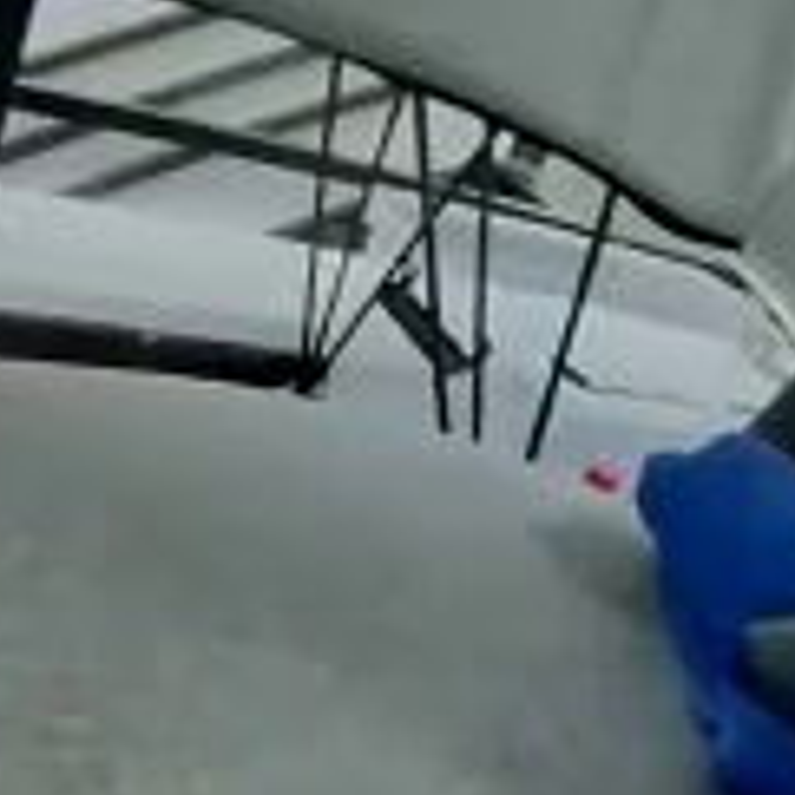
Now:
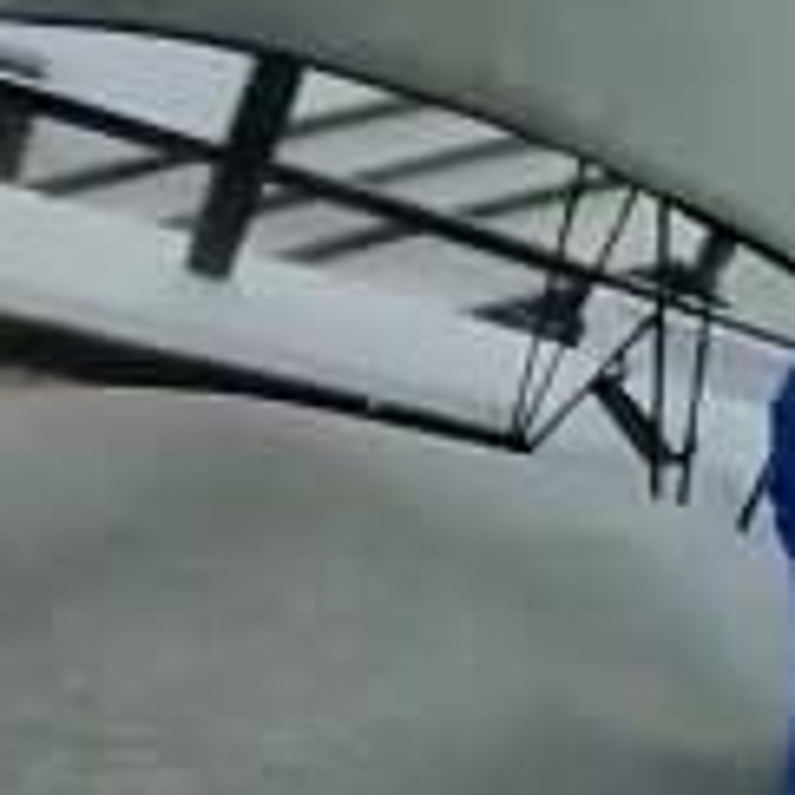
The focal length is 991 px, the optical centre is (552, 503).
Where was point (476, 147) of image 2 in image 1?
[263, 56]
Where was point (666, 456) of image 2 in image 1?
[455, 361]
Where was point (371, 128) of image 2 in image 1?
[150, 47]
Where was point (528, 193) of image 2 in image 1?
[322, 103]
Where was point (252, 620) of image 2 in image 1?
out of view
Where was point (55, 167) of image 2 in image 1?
out of view
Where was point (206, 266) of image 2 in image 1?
out of view
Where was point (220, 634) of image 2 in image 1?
out of view
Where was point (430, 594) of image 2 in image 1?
out of view
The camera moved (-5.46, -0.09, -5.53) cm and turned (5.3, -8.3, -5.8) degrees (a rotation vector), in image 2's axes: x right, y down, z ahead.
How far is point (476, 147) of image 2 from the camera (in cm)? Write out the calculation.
In image 1: (263, 56)
Lens distortion: too large to triangulate
Depth by eye ≈ 258.8 cm
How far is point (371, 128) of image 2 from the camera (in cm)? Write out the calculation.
In image 1: (150, 47)
Lens distortion: too large to triangulate
Depth by eye ≈ 249.8 cm
